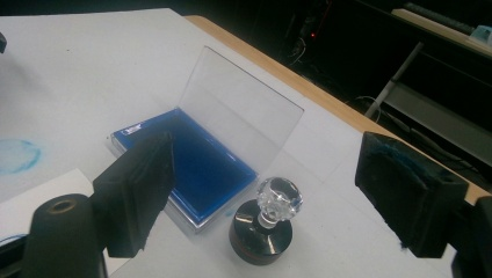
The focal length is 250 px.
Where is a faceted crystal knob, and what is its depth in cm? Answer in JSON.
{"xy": [279, 199], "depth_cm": 17.9}
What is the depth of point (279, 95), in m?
0.250
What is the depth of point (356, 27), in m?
1.645
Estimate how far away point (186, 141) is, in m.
0.276
